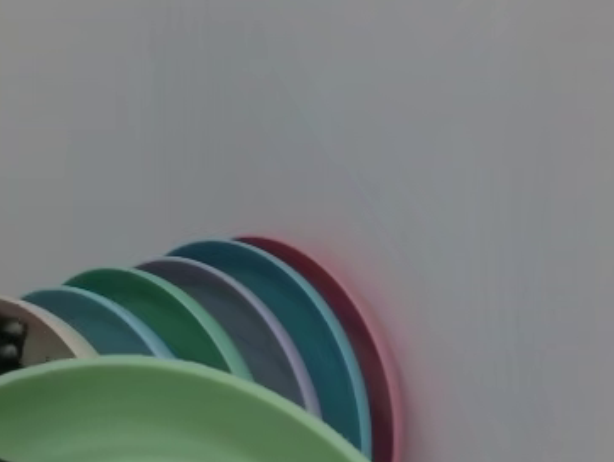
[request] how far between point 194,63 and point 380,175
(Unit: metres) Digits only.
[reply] 0.133
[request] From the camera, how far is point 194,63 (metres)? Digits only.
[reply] 0.582
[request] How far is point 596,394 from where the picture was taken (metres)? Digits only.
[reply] 0.490
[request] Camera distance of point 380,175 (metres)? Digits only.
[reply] 0.528
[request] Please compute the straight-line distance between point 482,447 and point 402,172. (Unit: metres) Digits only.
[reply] 0.149
